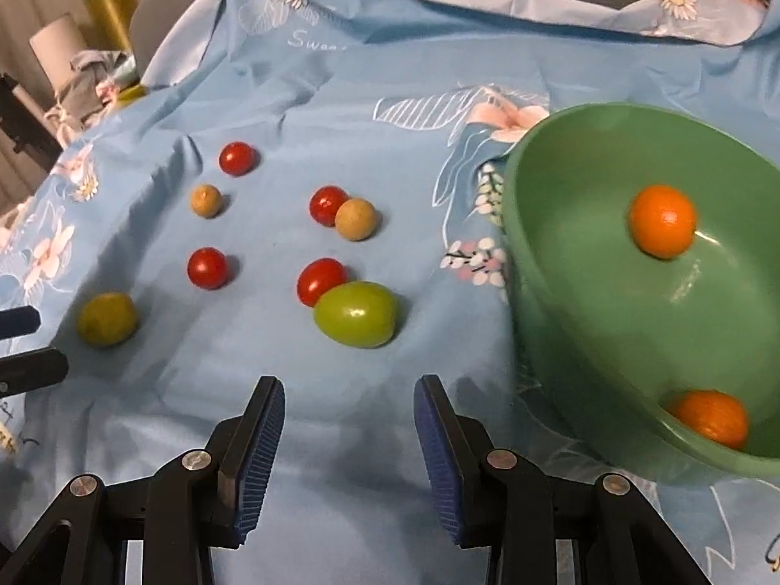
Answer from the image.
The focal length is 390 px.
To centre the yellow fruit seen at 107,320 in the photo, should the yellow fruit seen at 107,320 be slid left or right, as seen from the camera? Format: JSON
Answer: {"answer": "right"}
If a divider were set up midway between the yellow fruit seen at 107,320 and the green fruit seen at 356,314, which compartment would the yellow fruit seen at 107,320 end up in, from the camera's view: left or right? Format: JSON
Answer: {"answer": "left"}
